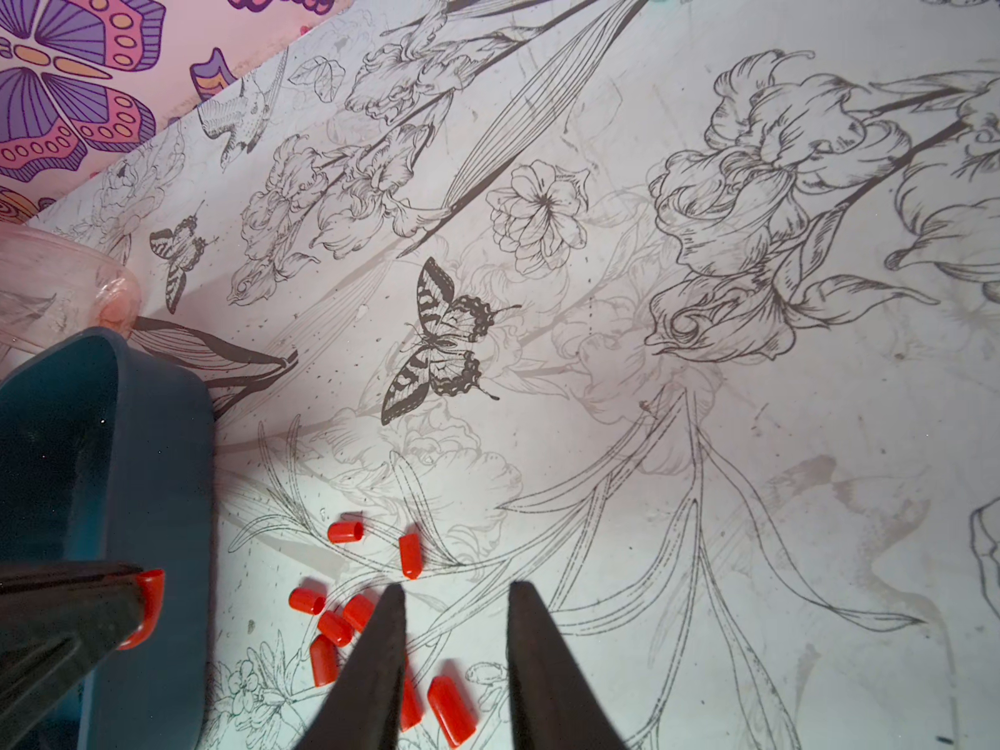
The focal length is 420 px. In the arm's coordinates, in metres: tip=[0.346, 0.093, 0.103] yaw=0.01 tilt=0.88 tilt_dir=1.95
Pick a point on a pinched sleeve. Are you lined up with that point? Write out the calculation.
Pinched sleeve: pixel (150, 607)
Where the gripper would land if lowered straight down: (548, 571)
Gap right in the picture ≈ -0.098 m
Gap up in the picture ≈ -0.007 m
Picture right, in the arm's axes = (cos(yaw), sin(yaw)) = (cos(0.01), sin(0.01)) = (1.000, 0.010)
Picture up, in the arm's axes = (-sin(yaw), cos(yaw)) = (-0.010, 1.000)
Move = gap right · picture right + gap up · picture up = -0.098 · (1.000, 0.010) + (-0.007) · (-0.010, 1.000) = (-0.098, -0.008) m
New position = tip + move = (0.346, 0.093) + (-0.098, -0.008) = (0.248, 0.085) m
Distance to move = √((-0.098)² + (-0.008)²) = 0.098 m
Lined up (within 0.02 m)? 0.098 ≥ 0.02, so no
